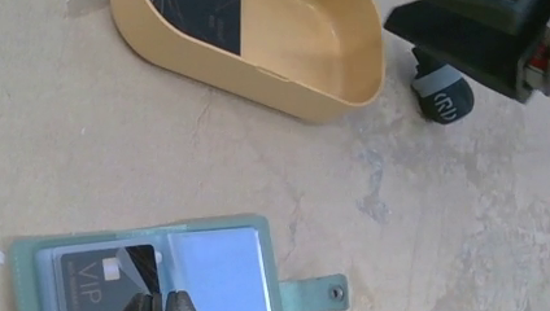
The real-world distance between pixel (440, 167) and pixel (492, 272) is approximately 10 cm.
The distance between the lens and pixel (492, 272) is 50 cm.
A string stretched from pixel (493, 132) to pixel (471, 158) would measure 5 cm.
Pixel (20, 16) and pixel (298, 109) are 18 cm apart.
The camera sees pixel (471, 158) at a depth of 52 cm.
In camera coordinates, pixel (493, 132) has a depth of 56 cm.
